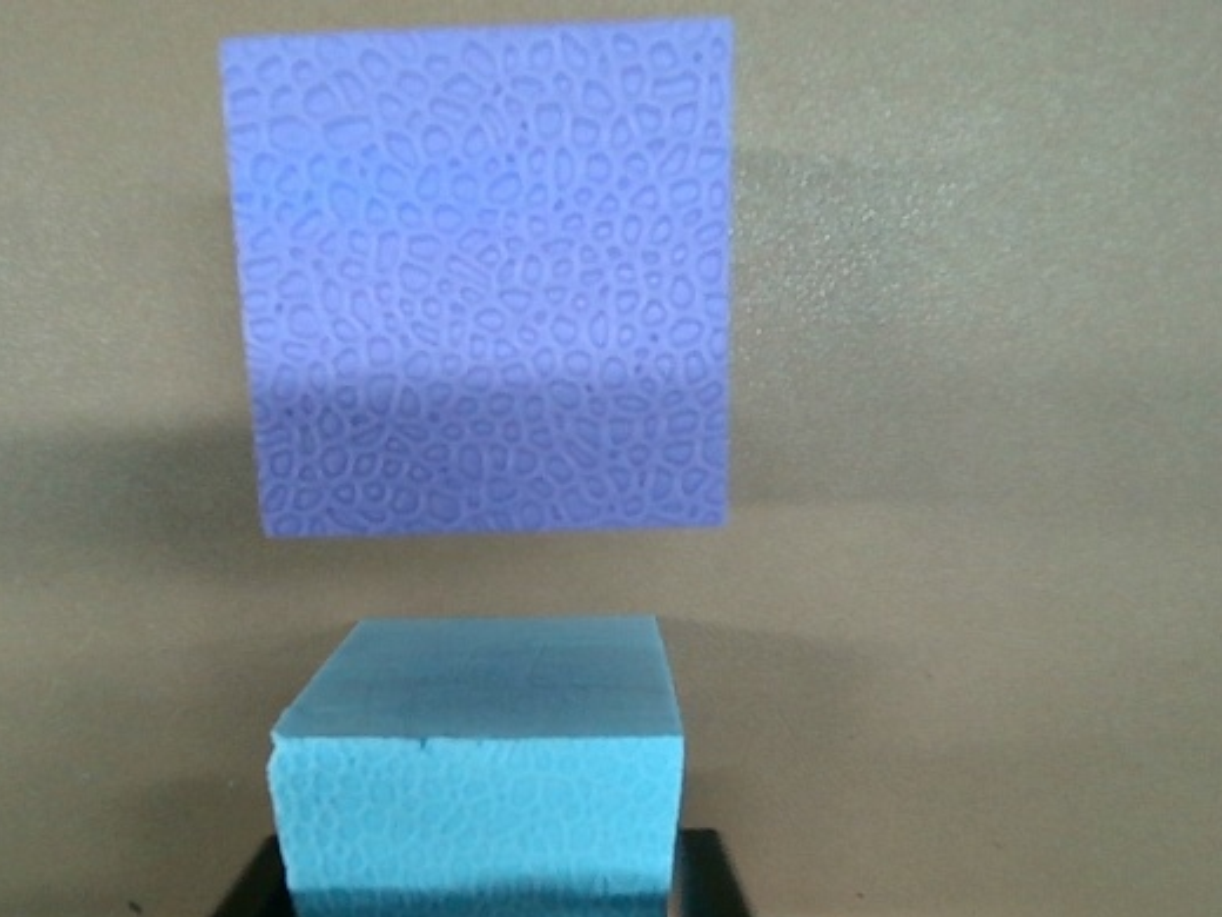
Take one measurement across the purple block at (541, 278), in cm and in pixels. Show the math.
Actual span ≈ 5.6 cm
Opposite edges: (240, 290), (728, 272)
Span in pixels = √((728 - 240)² + (290 - 272)²) = 488 px
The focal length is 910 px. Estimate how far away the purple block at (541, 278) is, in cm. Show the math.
Distance from the camera = focal length × actual span / span in pixels = 910 × 5.6 / 488 = 10.4 cm
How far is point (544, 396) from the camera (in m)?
0.10
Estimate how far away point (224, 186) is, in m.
0.16
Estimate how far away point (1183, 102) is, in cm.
15.2
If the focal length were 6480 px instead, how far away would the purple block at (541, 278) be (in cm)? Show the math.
Distance from the camera = focal length × actual span / span in pixels = 6480 × 5.6 / 488 = 74.4 cm
